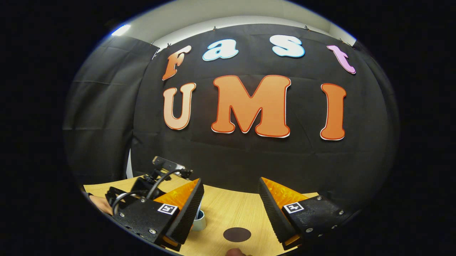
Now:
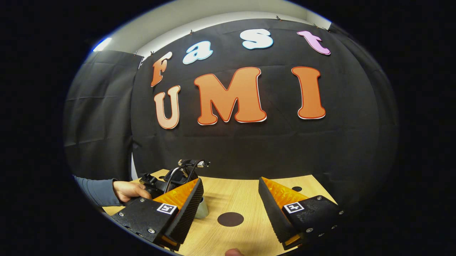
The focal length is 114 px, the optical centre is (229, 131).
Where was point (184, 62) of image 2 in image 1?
[204, 58]
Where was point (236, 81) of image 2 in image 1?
[263, 89]
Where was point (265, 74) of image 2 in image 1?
[294, 86]
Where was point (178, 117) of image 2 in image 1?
[188, 118]
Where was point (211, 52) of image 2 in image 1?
[236, 51]
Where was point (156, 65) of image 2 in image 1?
[171, 57]
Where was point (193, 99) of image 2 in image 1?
[209, 101]
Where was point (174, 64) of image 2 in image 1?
[191, 59]
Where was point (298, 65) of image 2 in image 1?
[327, 82]
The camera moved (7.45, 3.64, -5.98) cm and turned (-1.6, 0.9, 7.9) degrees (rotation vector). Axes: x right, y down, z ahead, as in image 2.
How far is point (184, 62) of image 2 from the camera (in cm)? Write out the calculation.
In image 1: (204, 58)
Lens distortion: too large to triangulate
Estimated depth ≈ 61.5 cm
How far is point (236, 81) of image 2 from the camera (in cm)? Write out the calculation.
In image 1: (263, 89)
Lens distortion: too large to triangulate
Estimated depth ≈ 51.6 cm
